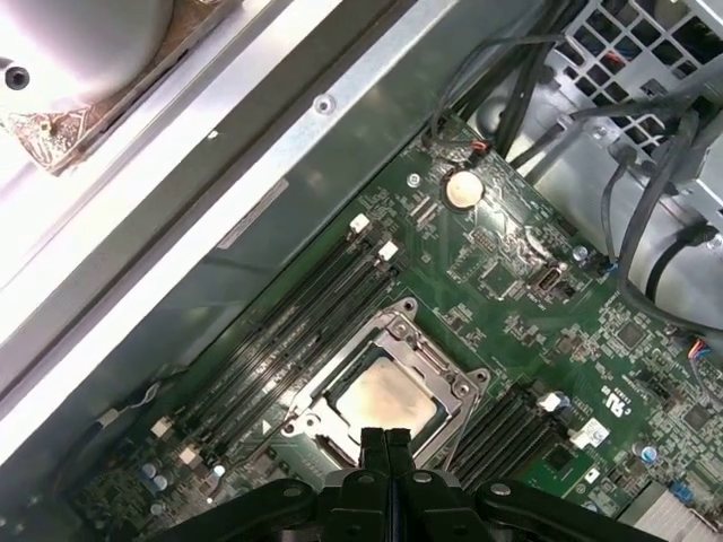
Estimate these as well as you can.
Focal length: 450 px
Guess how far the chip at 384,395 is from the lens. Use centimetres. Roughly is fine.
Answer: ~24 cm
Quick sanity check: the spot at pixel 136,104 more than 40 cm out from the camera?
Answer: nope
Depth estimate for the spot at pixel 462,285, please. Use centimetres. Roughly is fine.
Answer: ~25 cm
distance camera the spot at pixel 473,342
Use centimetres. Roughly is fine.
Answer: ~25 cm
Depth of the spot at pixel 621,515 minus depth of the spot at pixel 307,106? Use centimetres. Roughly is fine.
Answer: ~14 cm
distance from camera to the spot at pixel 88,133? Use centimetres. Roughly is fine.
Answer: ~27 cm
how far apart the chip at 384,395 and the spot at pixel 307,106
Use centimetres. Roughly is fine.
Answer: ~17 cm
